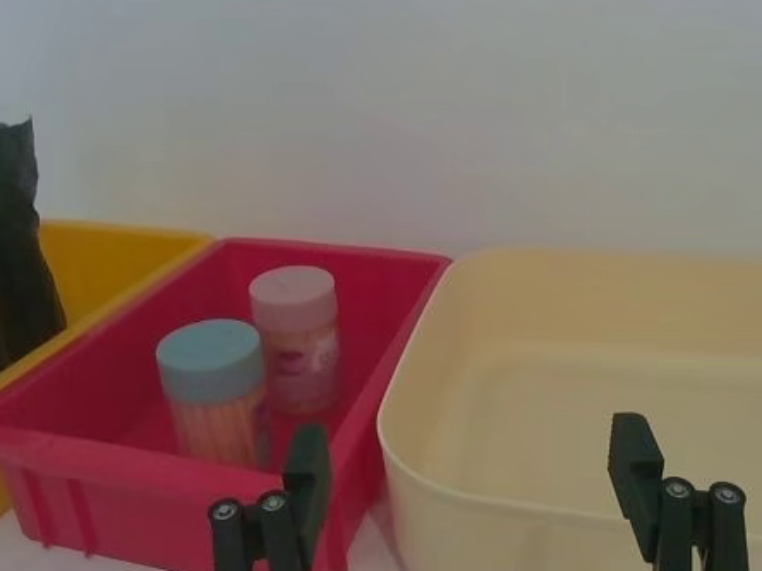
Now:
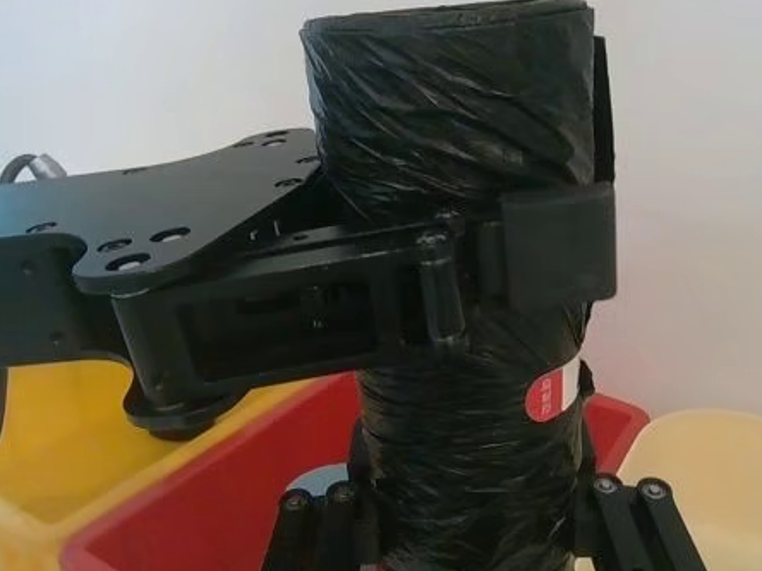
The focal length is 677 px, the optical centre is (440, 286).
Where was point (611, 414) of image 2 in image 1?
[422, 263]
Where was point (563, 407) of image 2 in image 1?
moved
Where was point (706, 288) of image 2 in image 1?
[489, 157]
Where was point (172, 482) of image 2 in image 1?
[50, 365]
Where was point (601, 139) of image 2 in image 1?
moved
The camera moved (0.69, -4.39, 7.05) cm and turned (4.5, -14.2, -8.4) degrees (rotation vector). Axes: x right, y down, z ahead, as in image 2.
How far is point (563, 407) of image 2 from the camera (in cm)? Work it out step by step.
Same point in image 1: it moved, so can't triangulate
Depth by eye ≈ 14.2 cm
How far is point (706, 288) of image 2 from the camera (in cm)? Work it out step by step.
Same point in image 1: (489, 157)
Lens distortion: small
Corrected for the turn = (489, 157) rotated by (-4.5, 14.2, 8.4) degrees = (678, 228)
Shift in y = 228 - 288 = -60 px
Pixels from centre = 228 - 286 = -58 px
Depth = (focal length · move down - pixels from centre · move ahead) / shift = (677 · (-4.39) - (-58) · 7.05) / (-60) = (-2972.03 - (-408.9)) / (-60) = -2563.13 / (-60) = 42.7 cm
